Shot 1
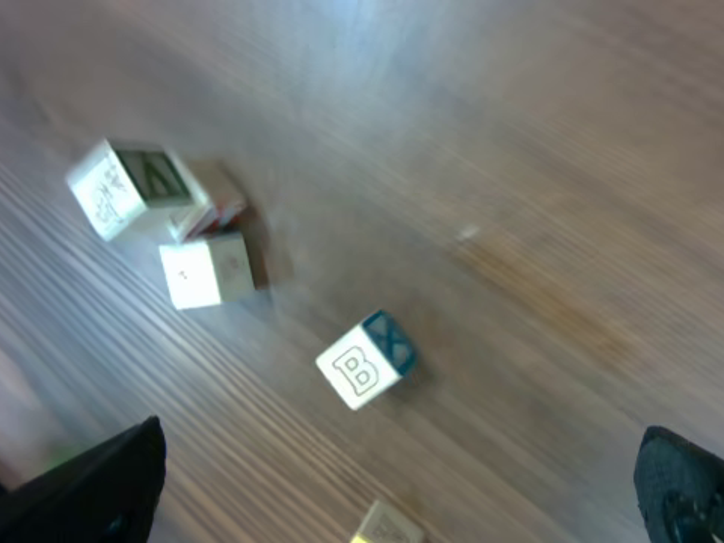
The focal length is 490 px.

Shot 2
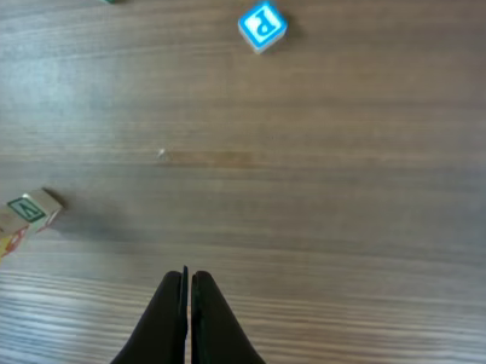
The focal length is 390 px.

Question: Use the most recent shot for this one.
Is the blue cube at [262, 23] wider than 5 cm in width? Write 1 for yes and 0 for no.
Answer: 0

